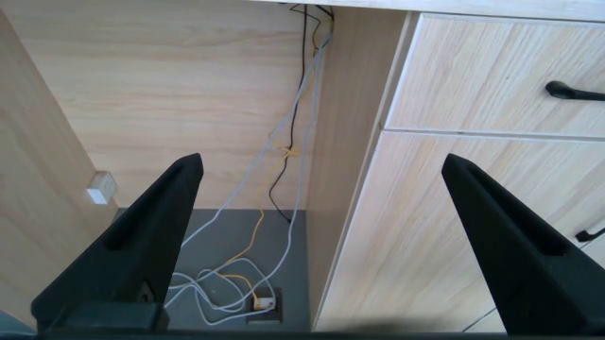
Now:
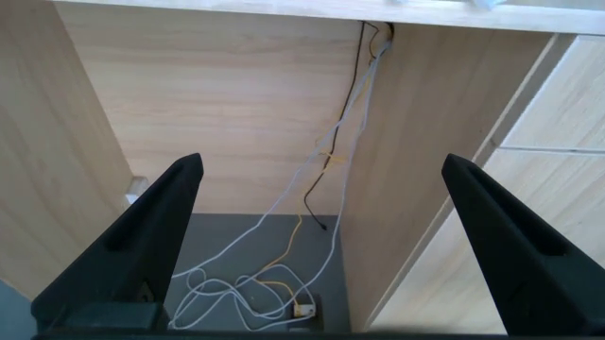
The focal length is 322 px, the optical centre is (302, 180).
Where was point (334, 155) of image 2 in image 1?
[292, 148]
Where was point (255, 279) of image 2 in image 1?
[217, 272]
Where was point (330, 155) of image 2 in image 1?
[288, 148]
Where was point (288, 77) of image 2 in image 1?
[238, 70]
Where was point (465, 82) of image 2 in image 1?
[369, 67]
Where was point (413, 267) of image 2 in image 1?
[342, 256]
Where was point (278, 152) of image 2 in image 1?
[237, 146]
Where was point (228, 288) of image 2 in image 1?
[189, 281]
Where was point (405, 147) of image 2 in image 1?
[338, 137]
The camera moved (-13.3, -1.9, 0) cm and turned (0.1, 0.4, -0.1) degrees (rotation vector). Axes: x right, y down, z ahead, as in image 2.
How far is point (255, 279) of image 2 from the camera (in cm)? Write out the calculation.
Same point in image 1: (217, 272)
Lens distortion: small
Without the rotation = (217, 272) rotated by (-0.1, -0.4, 0.1) degrees = (214, 273)
Shift in x = 214 - 255 = -41 px
Pixels from centre = 214 - 302 = -88 px
Depth = (focal length · move right - pixels from centre · move ahead) / shift = (322 · (-13.3) - (-88) · 0) / (-41) = (-4282.6 - 0) / (-41) = -4282.6 / (-41) = 104.5 cm
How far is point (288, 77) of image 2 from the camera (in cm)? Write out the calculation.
Same point in image 1: (238, 70)
Lens distortion: small
Without the rotation = (238, 70) rotated by (-0.1, -0.4, 0.1) degrees = (236, 70)
Shift in x = 236 - 288 = -52 px
Pixels from centre = 236 - 302 = -66 px
Depth = (focal length · move right - pixels from centre · move ahead) / shift = (322 · (-13.3) - (-66) · 0) / (-52) = (-4282.6 - 0) / (-52) = -4282.6 / (-52) = 82.4 cm
